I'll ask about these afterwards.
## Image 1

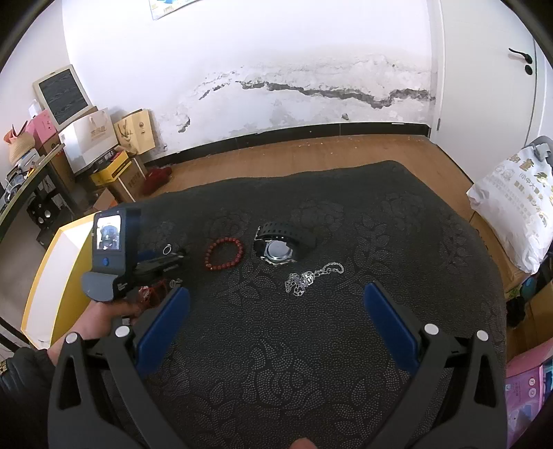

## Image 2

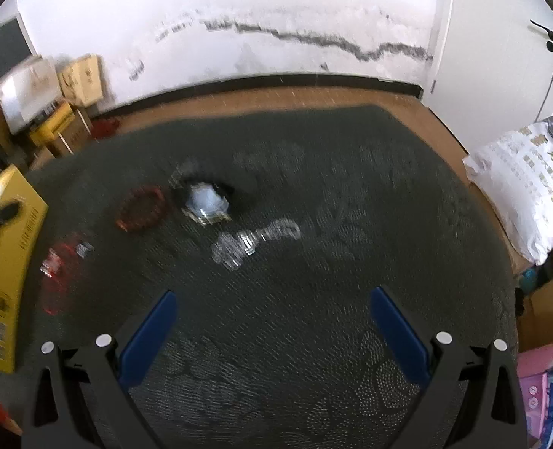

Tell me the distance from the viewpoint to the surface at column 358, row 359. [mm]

152

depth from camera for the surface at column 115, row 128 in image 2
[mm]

1175

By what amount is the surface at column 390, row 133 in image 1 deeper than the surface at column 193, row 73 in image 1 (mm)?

319

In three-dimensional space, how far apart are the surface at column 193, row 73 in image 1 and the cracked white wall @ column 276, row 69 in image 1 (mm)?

579

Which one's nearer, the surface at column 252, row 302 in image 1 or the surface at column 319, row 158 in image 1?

surface at column 252, row 302 in image 1

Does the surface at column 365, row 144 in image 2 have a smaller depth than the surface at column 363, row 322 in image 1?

nope

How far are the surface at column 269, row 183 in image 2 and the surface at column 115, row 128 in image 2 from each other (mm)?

1527

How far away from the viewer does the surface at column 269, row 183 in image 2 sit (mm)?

255

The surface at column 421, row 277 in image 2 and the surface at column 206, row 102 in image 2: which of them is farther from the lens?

surface at column 206, row 102 in image 2

